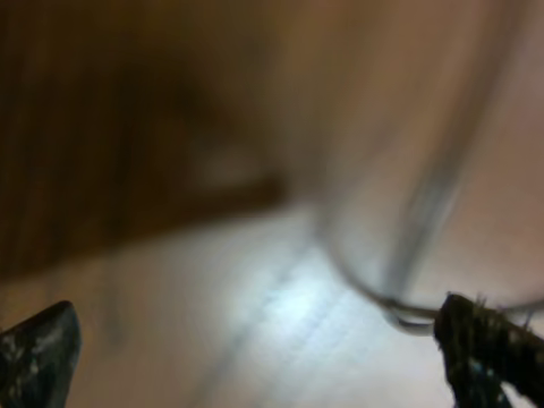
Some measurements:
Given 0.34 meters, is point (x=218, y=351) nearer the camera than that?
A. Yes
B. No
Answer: A
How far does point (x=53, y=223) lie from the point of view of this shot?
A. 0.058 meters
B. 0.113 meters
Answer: B
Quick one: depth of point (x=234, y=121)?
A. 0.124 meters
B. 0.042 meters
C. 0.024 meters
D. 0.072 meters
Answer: A
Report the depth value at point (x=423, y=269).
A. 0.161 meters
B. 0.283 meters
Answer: A
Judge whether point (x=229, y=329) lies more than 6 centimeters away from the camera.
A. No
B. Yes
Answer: B
